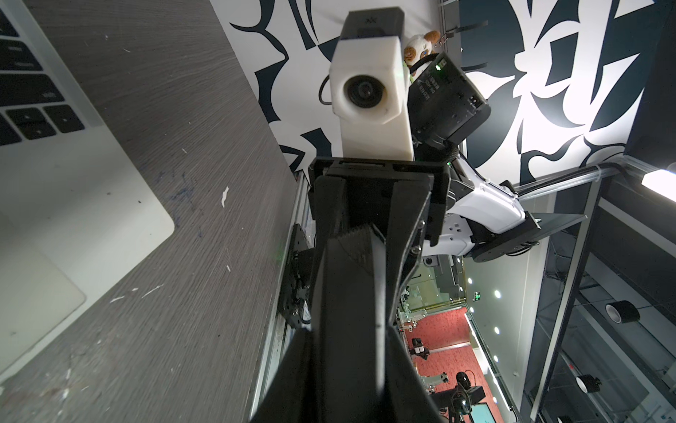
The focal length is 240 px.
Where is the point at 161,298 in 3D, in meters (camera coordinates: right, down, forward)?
(-0.152, 0.070, 0.214)

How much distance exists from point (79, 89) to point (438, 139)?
29.5cm

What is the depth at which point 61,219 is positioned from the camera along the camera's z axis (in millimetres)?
158

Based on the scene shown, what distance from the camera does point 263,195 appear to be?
464 millimetres

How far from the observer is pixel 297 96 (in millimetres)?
611

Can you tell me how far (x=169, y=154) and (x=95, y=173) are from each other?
87 mm

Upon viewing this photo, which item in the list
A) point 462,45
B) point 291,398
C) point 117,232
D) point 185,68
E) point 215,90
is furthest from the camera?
point 462,45

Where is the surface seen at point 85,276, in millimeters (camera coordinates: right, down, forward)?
(-165, 40, 163)

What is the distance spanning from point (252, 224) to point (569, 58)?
77.3 cm

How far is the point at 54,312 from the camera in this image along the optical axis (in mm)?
145

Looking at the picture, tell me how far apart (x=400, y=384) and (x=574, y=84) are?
0.824m

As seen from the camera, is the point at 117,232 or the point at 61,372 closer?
the point at 61,372

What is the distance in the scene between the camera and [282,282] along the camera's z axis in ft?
1.421

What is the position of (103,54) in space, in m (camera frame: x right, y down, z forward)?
(-0.211, -0.133, 0.219)

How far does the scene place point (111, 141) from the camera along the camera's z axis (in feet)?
0.663

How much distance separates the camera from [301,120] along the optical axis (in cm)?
64.4

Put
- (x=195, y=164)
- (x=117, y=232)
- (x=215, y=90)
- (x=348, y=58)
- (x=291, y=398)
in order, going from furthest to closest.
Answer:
(x=215, y=90) → (x=195, y=164) → (x=117, y=232) → (x=348, y=58) → (x=291, y=398)

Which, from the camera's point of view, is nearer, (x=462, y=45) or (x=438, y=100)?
(x=438, y=100)

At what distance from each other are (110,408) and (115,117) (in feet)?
0.685

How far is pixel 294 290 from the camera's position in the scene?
1.472 ft

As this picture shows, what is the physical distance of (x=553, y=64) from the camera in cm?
55.7

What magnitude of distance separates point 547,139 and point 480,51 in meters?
0.311

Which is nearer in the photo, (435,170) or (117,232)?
(435,170)
